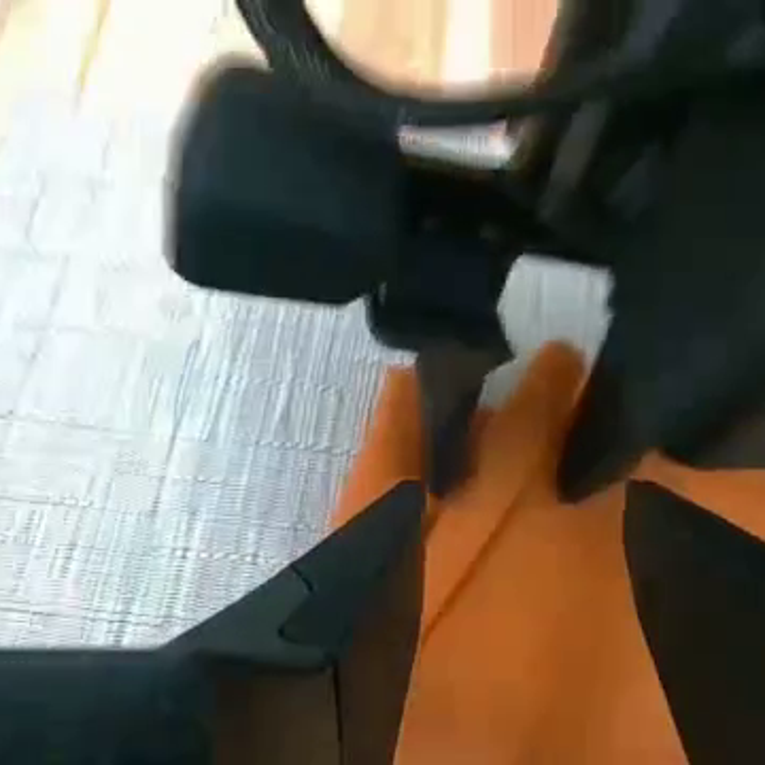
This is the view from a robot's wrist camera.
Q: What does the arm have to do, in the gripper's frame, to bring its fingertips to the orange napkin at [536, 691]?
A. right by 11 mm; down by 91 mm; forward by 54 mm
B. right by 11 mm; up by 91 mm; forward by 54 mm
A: A
